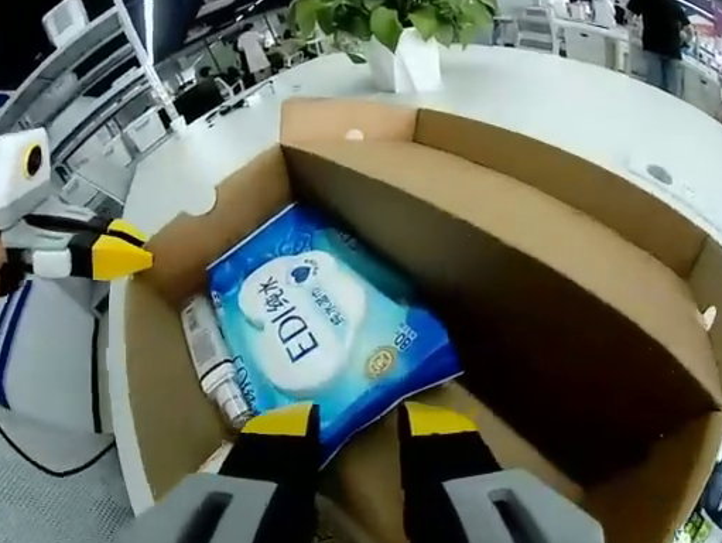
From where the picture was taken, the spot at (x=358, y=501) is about 118 mm away.
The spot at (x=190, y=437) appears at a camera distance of 111 mm.
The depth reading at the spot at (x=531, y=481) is 45 mm.
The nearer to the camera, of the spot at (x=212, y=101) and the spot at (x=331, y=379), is the spot at (x=331, y=379).
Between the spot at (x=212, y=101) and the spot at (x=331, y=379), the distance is 2812 mm.
